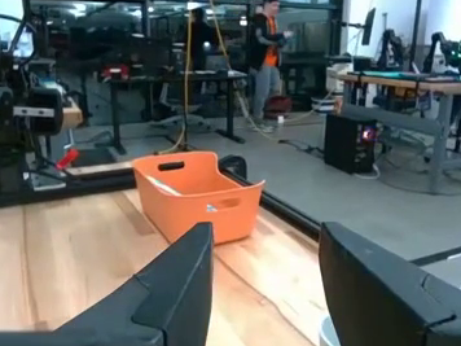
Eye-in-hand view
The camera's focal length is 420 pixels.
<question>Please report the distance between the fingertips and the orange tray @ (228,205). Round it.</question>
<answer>approximately 42 centimetres</answer>
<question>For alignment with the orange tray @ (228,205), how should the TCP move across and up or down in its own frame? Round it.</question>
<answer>left: 2 centimetres, then down: 17 centimetres</answer>
